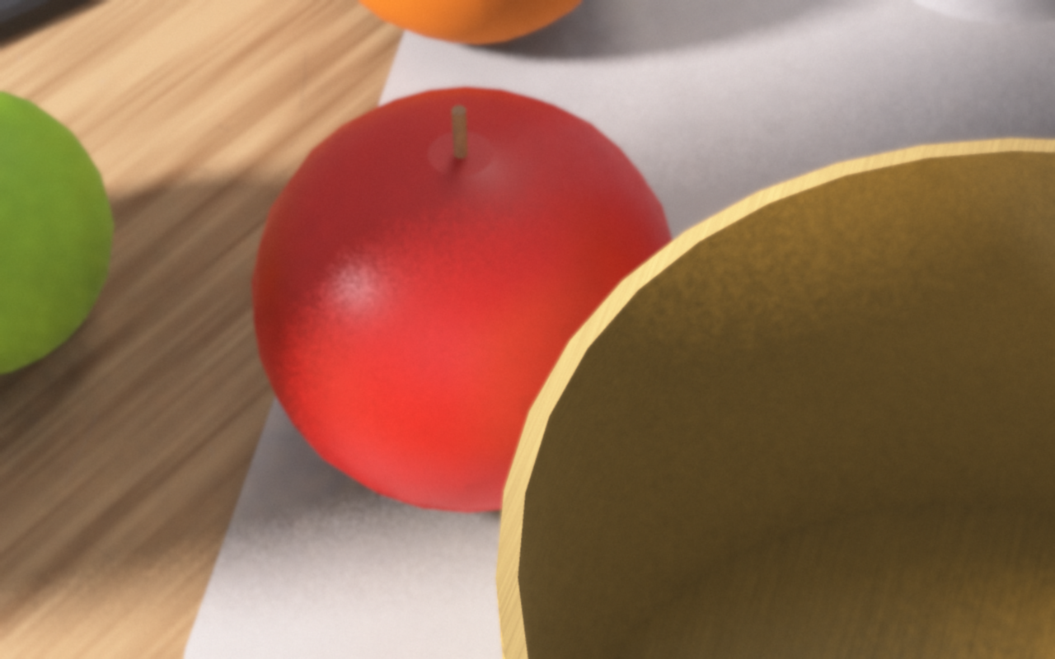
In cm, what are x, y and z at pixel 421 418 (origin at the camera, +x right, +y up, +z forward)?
(-1.8, -1.5, 34.9)

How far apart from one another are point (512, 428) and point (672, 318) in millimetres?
45

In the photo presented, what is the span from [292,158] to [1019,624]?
0.198m

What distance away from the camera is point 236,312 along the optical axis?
43.3 cm

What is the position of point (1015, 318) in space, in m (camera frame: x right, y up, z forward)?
(0.086, 0.002, 0.352)

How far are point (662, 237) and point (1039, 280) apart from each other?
0.068m

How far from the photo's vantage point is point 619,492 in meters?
0.334

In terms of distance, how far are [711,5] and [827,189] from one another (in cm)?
18.8

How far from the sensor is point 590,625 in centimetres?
34.8

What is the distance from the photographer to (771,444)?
0.364 meters

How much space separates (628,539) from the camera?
34.8cm

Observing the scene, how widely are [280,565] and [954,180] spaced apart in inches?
5.88

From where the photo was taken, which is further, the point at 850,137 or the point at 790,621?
the point at 850,137

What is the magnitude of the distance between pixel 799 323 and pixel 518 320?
0.158 feet

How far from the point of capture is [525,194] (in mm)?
350

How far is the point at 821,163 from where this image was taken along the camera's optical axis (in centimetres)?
46.1

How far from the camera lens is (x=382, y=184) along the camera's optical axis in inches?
13.86

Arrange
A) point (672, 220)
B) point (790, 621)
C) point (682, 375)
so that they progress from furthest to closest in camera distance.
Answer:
1. point (672, 220)
2. point (790, 621)
3. point (682, 375)

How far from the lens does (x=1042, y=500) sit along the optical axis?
0.386 m

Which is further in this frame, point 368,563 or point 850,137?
point 850,137

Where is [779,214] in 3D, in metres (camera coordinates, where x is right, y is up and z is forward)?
(0.040, 0.018, 0.320)

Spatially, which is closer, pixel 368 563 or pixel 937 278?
pixel 937 278

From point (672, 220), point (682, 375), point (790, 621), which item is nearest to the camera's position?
point (682, 375)
